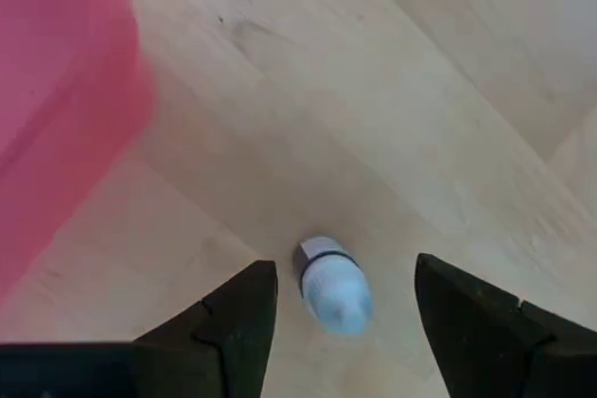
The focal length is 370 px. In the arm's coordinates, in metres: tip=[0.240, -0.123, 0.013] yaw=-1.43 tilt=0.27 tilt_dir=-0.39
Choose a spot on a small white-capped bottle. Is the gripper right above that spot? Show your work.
Small white-capped bottle: at (333, 287)
Where the gripper would land: (346, 266)
Offset right in the image ≈ -0.005 m
Offset up in the image ≈ -0.005 m
Image right, in the arm's axes = (cos(yaw), sin(yaw)) = (cos(-1.43), sin(-1.43)) = (0.140, -0.990)
Image up, in the arm's axes = (-sin(yaw), cos(yaw)) = (0.990, 0.140)
Move = offset right × image right + offset up × image up = -0.005 × (0.140, -0.990) + (-0.005) × (0.990, 0.140) = (-0.006, 0.004) m
Goal = tip + move = (0.240, -0.123) + (-0.006, 0.004) = (0.234, -0.119) m
Length of the move = √((-0.006)² + 0.004²) = 0.007 m
Lined up (within 0.02 m)? 0.007 < 0.02, so yes
